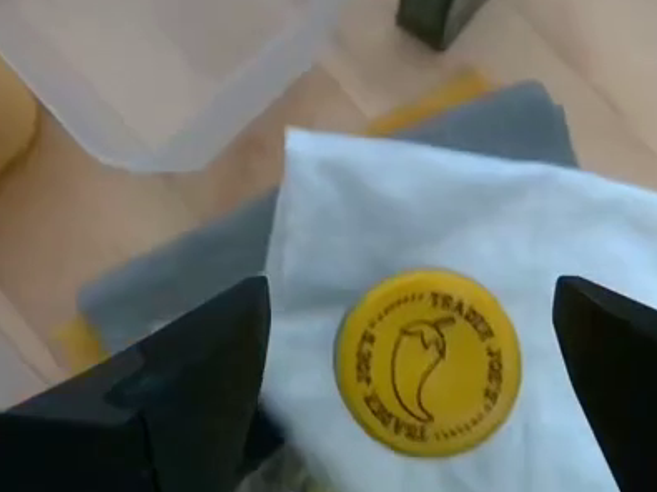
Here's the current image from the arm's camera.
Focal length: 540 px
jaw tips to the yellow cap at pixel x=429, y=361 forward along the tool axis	13 millimetres
